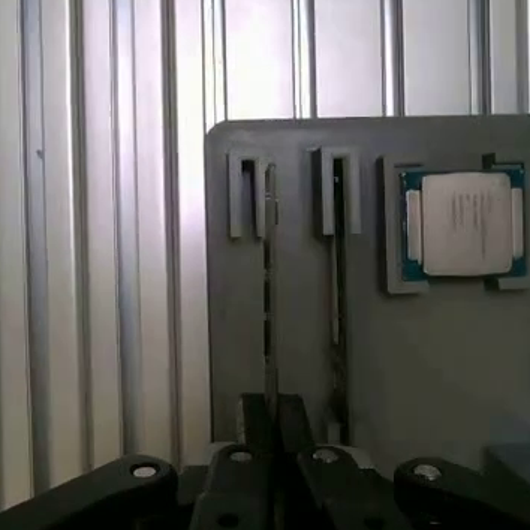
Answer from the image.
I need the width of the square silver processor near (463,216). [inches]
2 inches.
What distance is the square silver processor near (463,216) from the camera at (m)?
0.24 meters.
